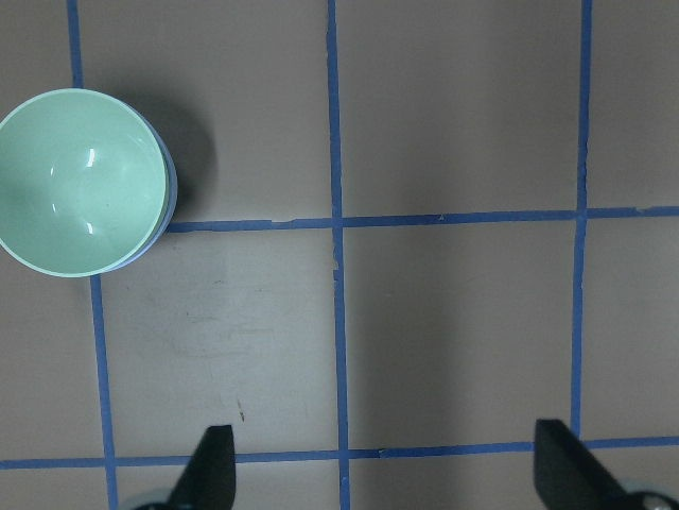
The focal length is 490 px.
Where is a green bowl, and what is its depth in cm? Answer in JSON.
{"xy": [86, 186], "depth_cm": 46.7}
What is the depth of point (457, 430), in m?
0.513
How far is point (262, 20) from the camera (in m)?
0.466
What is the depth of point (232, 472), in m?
0.145
